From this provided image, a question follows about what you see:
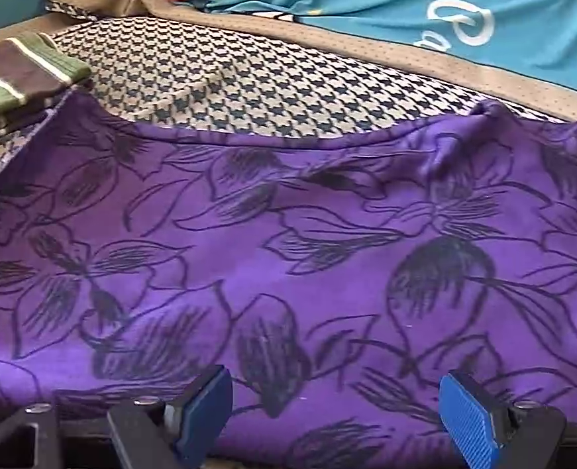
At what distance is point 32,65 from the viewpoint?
427mm

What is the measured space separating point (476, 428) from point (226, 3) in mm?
638

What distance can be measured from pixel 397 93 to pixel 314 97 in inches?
3.00

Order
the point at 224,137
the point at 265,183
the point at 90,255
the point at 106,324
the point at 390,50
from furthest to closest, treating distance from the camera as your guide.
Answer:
the point at 390,50 → the point at 224,137 → the point at 265,183 → the point at 90,255 → the point at 106,324

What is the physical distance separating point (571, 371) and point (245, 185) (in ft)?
0.686

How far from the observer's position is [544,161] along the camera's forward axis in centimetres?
27.1

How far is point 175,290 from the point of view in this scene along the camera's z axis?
0.234 metres

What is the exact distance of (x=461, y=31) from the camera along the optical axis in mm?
475

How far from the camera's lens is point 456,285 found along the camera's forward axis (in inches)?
8.66

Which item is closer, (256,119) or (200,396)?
(200,396)

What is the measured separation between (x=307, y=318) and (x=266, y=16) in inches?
18.69

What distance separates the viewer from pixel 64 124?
0.312 m

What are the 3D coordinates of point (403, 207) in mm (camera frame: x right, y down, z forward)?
(65, -16, 278)

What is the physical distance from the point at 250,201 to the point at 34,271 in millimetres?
128

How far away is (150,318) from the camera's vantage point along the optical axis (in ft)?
0.712

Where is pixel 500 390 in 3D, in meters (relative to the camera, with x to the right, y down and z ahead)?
(0.084, 0.062, 0.177)

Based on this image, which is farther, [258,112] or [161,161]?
[258,112]

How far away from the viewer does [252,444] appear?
16.9cm

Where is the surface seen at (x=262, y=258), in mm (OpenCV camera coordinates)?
(-14, 12, 254)

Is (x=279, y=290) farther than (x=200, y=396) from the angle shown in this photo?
Yes

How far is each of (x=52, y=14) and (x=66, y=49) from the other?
0.160 meters

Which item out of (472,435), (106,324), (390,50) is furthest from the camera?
(390,50)

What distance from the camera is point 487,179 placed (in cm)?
27.9
